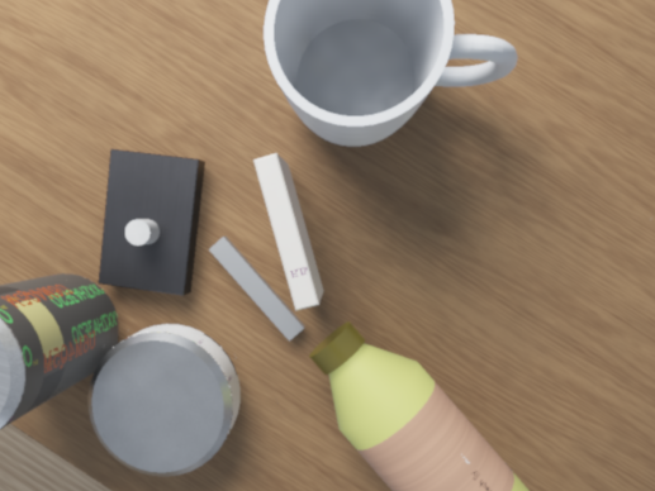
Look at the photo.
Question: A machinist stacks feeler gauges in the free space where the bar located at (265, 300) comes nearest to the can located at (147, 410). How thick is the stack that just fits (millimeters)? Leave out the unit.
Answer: 35

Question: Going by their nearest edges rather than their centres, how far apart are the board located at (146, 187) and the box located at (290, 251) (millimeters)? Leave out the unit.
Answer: 39

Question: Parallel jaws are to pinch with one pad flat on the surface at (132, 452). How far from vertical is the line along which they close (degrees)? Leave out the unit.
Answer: 0

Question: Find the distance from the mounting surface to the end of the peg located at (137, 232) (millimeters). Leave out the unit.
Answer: 18

